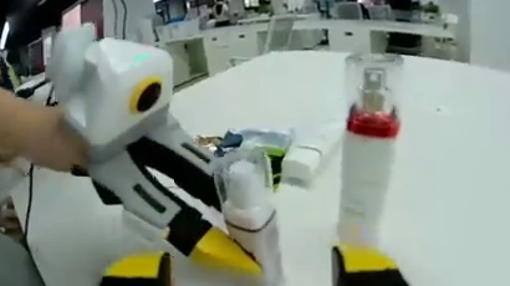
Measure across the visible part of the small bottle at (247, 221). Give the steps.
Physical size: about 2.9 cm
Edges: (227, 224), (275, 217)
Size in the image = sqrt((275 - 227)^2 + (224 - 217)^2) = 49 px
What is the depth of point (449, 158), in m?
0.290
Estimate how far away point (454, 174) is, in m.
0.259
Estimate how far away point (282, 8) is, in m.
5.032
